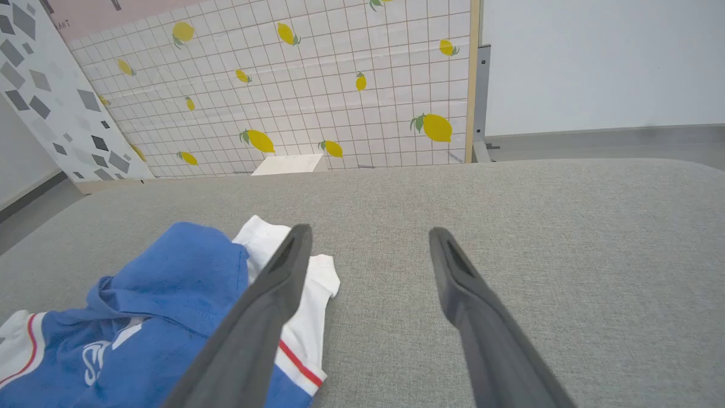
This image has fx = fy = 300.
The estimated depth of the spot at (x=394, y=396) from the camera is twenty centimetres.
From the viewpoint of this photo, the spot at (x=641, y=300) is twenty-two centimetres away.
The camera depth at the spot at (x=550, y=325) is twenty-one centimetres.
The spot at (x=145, y=264) sits twenty-three centimetres from the camera.
Seen from the camera, the spot at (x=87, y=142) lies at a depth of one hundred nineteen centimetres.
